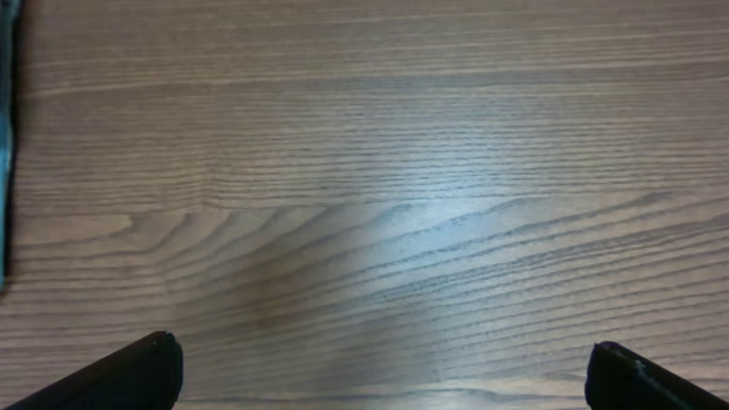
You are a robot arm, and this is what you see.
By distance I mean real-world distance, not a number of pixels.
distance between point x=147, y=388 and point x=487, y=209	24.3 cm
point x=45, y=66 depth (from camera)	30.5 cm
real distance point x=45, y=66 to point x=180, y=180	12.5 cm
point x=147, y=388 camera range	8.6 cm
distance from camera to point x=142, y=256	28.8 cm
